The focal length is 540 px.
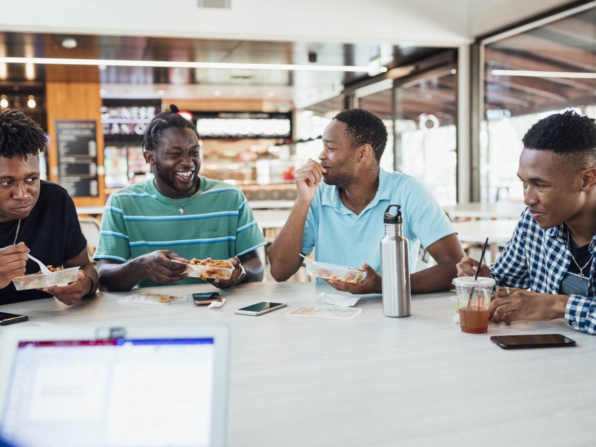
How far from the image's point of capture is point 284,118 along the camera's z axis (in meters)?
12.1

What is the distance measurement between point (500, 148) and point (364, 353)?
5.58 m

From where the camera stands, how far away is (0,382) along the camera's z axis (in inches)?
26.9

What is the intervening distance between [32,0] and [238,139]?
271 inches

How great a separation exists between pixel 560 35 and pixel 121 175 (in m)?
8.15

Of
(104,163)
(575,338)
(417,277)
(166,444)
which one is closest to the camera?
(166,444)

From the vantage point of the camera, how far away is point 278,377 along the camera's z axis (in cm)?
107

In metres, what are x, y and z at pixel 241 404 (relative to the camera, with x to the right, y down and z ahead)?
(-0.10, 0.32, 0.95)

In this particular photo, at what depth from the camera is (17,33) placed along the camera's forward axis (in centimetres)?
530

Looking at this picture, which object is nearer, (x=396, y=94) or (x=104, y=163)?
(x=396, y=94)

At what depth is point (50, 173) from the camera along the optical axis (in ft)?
28.8

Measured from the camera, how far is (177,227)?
7.47 feet

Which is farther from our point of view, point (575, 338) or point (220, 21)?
point (220, 21)

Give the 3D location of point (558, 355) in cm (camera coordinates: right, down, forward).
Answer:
(56, 29, 118)

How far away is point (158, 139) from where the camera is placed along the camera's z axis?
2283 mm

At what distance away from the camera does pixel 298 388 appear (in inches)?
39.8

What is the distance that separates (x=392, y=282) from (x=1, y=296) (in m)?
1.27

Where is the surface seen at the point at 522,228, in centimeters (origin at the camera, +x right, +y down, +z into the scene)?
(74, 2, 179)

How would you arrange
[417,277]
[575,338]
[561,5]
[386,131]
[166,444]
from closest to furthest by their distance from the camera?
[166,444]
[575,338]
[417,277]
[386,131]
[561,5]

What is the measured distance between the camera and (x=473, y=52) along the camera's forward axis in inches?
250

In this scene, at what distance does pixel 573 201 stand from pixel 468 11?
5.51m

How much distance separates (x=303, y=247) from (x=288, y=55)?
501cm

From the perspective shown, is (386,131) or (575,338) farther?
(386,131)
